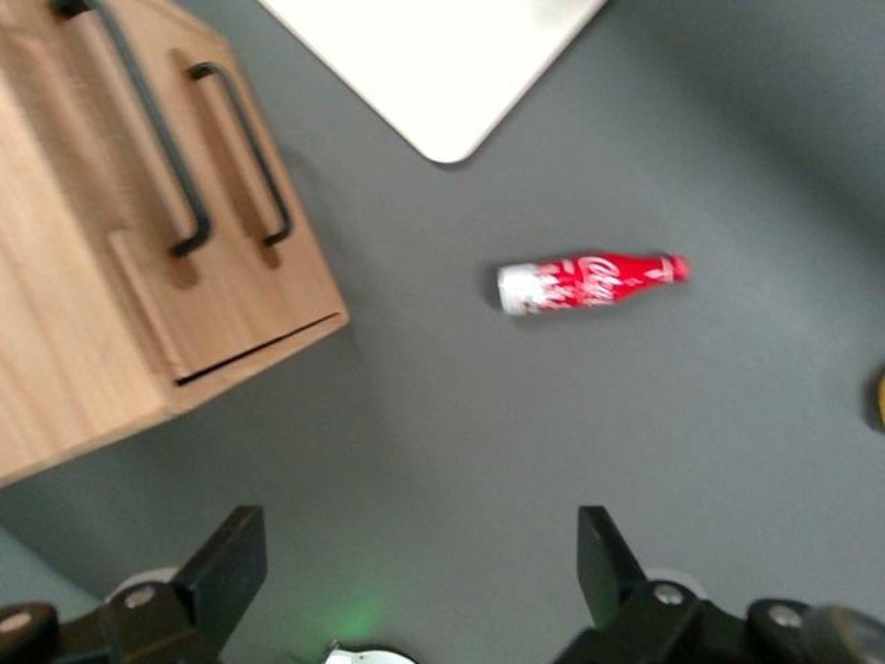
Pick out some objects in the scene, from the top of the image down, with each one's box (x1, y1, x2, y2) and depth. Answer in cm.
1. wooden cabinet: [0, 0, 347, 484], 33.8 cm
2. white board: [259, 0, 606, 163], 56.6 cm
3. red coca-cola bottle: [498, 253, 690, 315], 54.1 cm

